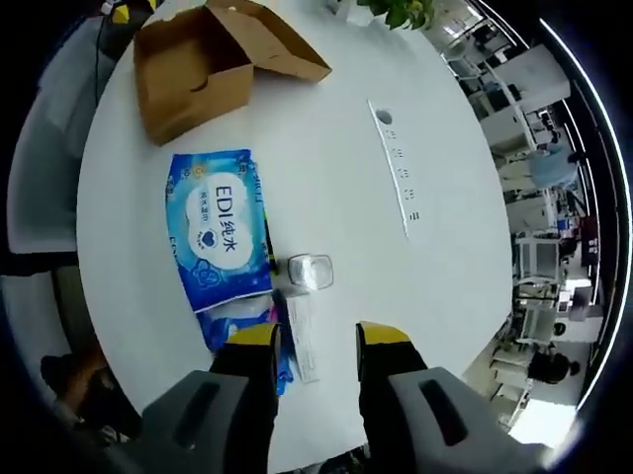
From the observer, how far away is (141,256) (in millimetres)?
206

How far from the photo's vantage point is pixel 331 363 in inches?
10.93

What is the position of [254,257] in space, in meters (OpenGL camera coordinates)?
(-0.070, -0.026, -0.225)

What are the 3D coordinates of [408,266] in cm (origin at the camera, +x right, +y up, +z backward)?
(16.2, -5.7, -34.1)

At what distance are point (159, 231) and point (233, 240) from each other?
0.117 metres

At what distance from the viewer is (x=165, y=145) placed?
22.6 centimetres

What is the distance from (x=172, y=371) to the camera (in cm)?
19.7

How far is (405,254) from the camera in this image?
1.115 feet

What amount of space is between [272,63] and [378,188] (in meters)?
0.253

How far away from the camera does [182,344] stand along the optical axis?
0.211 meters

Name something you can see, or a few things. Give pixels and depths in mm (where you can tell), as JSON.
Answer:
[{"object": "shoe box", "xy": [193, 74], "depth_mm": 149}, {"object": "wipes pack", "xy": [220, 237], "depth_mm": 210}, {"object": "long white power strip", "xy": [394, 163], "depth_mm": 353}, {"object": "small clear plastic bottle", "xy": [310, 271]}, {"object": "counter", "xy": [336, 197], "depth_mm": 306}]

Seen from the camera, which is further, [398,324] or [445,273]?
[445,273]

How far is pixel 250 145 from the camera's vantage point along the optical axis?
0.887 ft

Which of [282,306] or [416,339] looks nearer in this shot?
[282,306]

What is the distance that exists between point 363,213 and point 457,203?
0.921 ft

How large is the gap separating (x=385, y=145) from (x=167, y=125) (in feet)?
1.182

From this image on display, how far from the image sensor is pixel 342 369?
282 mm

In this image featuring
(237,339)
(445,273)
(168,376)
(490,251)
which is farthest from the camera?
(490,251)
